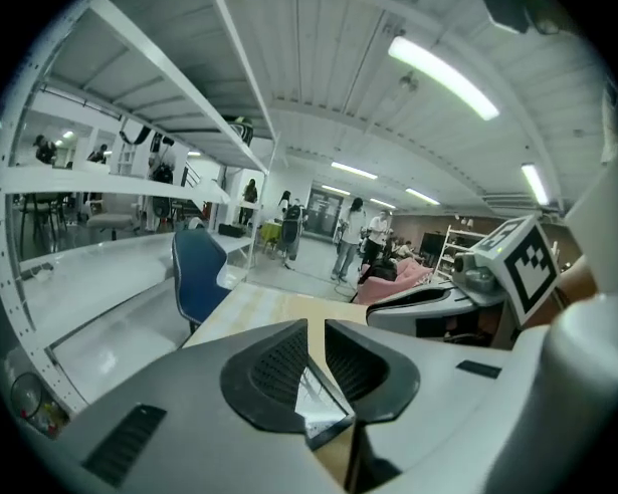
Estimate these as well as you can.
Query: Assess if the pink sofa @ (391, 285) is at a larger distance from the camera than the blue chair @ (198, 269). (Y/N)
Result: Y
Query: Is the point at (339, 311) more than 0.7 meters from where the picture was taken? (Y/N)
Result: N
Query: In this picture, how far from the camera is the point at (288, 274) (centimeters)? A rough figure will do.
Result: That's 286 centimeters.
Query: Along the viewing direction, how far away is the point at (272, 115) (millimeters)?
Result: 2557 millimeters, roughly.
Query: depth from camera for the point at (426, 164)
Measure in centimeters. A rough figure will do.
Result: Estimated at 263 centimeters.
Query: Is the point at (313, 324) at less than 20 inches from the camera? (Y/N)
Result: Y
